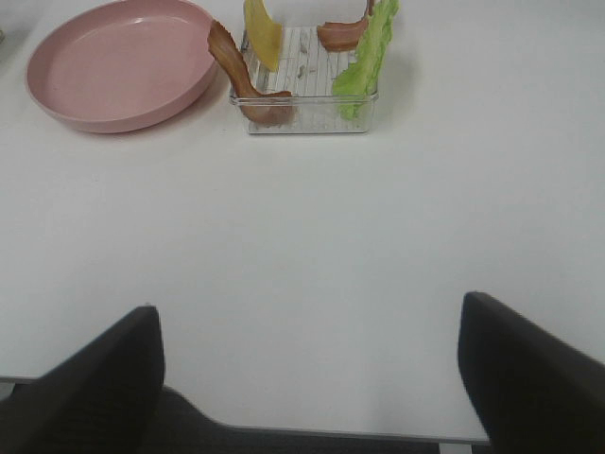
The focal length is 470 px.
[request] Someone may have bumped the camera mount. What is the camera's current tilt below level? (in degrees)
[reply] 57
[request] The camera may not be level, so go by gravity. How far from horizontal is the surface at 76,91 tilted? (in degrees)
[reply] 6
